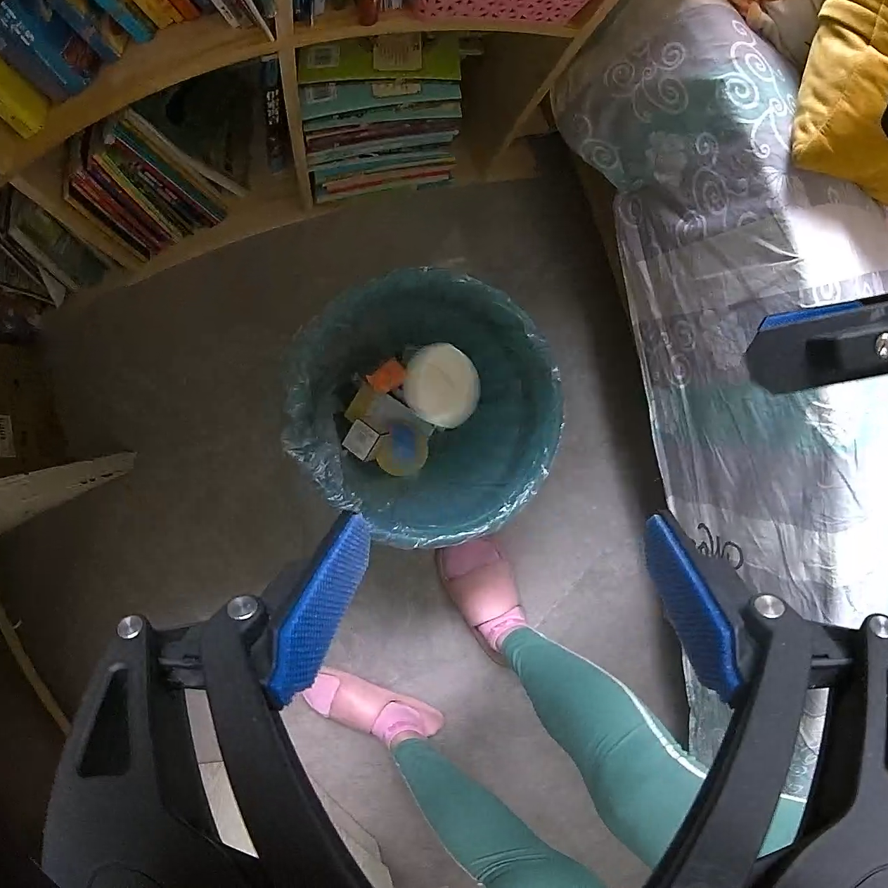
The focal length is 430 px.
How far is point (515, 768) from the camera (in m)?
0.645
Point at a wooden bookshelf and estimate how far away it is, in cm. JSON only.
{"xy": [526, 58], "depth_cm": 41.3}
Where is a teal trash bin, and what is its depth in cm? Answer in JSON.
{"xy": [487, 467], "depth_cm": 48.9}
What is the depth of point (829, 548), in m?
0.357
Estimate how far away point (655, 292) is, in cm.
50.7
